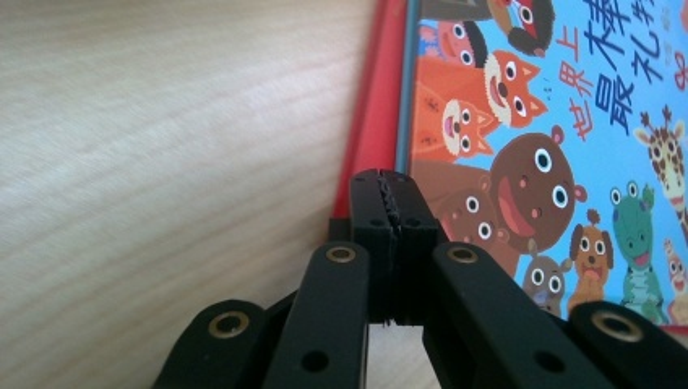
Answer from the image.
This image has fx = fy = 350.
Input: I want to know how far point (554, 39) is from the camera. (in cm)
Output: around 16.3 centimetres
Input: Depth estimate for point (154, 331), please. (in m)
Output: around 0.092 metres
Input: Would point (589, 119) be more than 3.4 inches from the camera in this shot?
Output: yep
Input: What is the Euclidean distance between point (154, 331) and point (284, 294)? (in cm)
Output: around 3.6 centimetres
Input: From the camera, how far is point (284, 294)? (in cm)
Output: around 10.7 centimetres
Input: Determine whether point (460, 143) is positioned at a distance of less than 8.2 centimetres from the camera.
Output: nope
